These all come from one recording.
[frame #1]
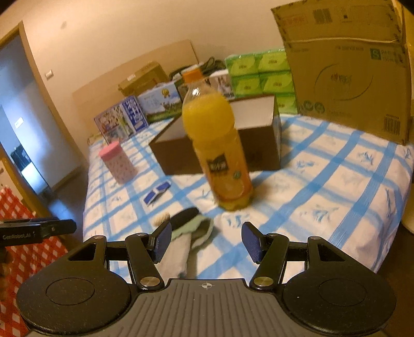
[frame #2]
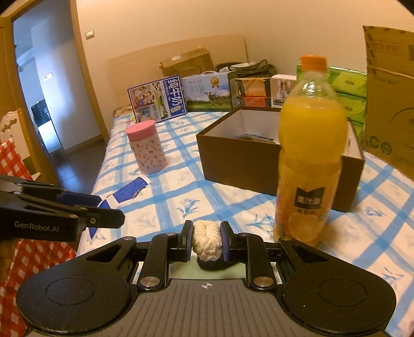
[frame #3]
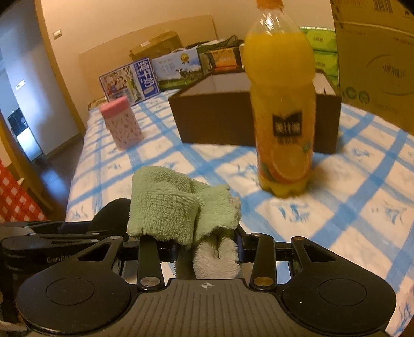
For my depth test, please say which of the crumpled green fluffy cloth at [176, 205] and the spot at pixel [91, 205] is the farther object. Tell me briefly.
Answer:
Probably the spot at pixel [91, 205].
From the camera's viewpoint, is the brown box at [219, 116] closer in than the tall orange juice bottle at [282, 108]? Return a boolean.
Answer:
False
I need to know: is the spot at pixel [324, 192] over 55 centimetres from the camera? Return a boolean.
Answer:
False
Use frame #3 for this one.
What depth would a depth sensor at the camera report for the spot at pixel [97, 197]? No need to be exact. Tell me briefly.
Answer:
That's 37 centimetres.
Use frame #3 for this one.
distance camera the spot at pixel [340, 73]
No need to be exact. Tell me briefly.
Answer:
43 centimetres from the camera.
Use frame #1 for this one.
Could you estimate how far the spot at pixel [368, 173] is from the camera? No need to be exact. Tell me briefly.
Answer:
It's about 31 centimetres away.
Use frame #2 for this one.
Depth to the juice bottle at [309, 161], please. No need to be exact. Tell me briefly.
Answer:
Looks like 19 centimetres.
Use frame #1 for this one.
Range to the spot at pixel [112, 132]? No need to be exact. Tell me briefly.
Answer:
Somewhere near 101 centimetres.
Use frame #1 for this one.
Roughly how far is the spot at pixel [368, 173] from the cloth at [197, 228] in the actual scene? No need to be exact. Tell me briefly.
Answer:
39 centimetres
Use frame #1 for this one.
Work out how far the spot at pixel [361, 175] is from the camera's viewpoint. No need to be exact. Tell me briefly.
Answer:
Approximately 32 centimetres.
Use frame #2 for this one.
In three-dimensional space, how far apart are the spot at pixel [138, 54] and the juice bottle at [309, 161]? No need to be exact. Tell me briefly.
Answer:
The distance is about 173 centimetres.
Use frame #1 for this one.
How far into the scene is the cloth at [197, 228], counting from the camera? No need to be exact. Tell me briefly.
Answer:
It's roughly 35 centimetres from the lens.
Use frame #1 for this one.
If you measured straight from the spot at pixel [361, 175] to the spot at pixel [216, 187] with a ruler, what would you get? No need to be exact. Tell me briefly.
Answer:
They're about 32 centimetres apart.
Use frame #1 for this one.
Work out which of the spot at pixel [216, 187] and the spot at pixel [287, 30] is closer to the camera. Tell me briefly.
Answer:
The spot at pixel [216, 187], I think.
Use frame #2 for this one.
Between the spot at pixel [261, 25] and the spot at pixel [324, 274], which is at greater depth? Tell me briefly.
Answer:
The spot at pixel [261, 25] lies farther out.
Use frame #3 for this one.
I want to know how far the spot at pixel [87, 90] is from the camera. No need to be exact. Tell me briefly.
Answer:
Estimated at 137 centimetres.
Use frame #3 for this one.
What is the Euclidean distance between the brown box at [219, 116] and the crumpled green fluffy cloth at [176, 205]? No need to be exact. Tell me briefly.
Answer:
Roughly 29 centimetres.
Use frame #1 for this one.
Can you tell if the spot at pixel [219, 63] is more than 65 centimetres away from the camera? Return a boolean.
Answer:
True
